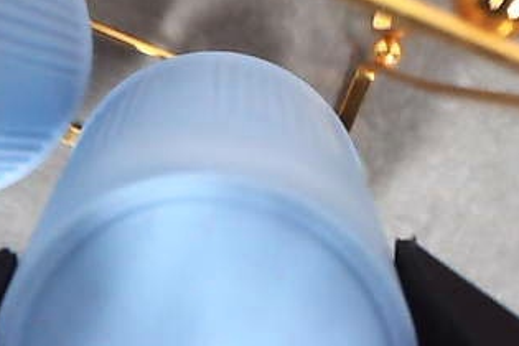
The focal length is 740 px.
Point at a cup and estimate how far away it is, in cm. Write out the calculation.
Location: (206, 327)
Edge pixels: (18, 271), (392, 271)
Apparent size = 392 - 18 = 374 px
True size ≈ 4.6 cm
Distance = focal length · true size / apparent size = 740 · 4.6 / 374 = 9.1 cm
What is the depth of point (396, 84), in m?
0.24
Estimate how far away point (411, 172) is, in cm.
24.2
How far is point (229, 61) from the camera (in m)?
0.14
